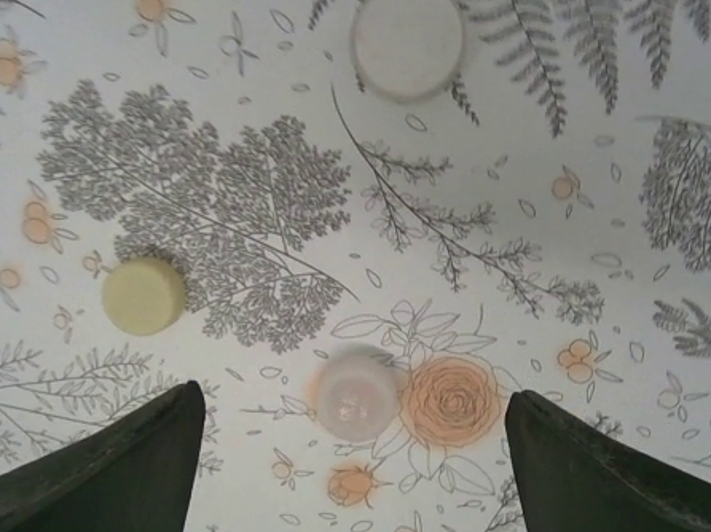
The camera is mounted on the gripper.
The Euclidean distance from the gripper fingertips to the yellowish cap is 12.4 cm.
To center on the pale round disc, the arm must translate right.
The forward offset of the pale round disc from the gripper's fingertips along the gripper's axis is 13.5 cm.
